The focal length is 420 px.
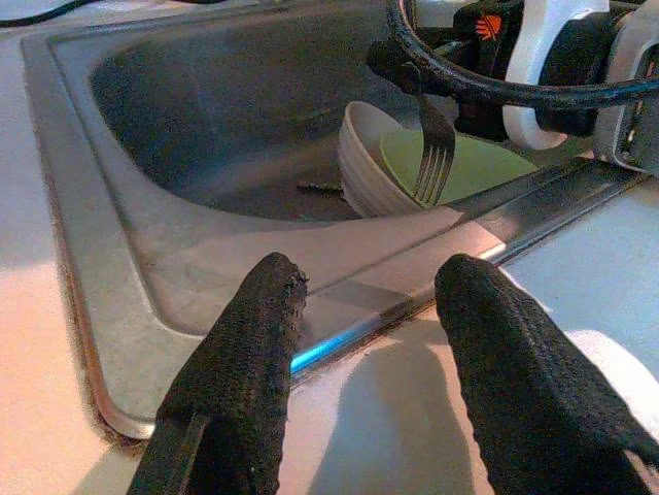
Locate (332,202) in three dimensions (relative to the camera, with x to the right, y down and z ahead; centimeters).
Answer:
(-0.3, -5.1, 46.1)

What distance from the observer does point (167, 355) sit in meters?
0.104

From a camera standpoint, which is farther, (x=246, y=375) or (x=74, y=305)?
(x=74, y=305)

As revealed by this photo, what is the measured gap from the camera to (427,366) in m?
0.110

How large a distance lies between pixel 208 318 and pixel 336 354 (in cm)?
3.6

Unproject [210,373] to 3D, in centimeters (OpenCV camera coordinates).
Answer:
(-1.9, 1.9, 6.4)

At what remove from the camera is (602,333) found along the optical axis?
12.0cm

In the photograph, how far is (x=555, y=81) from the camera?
0.514 feet

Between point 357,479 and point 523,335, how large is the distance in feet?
0.158

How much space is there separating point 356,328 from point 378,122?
0.363 metres

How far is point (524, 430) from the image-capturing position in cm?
6.4

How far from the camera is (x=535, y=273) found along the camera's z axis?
5.43 inches

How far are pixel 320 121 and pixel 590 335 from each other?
44.0cm

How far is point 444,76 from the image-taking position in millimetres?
134

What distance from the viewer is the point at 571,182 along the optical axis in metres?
0.171

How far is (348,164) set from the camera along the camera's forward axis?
1.228ft

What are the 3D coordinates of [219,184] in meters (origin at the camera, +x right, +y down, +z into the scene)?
(-0.123, -0.070, 0.445)

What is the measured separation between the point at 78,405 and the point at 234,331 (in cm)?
5.8

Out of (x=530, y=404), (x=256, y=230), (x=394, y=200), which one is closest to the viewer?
(x=530, y=404)

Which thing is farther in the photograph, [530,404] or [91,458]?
[91,458]

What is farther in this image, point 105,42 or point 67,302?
point 105,42

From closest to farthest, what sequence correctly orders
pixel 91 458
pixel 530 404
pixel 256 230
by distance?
pixel 530 404 < pixel 91 458 < pixel 256 230
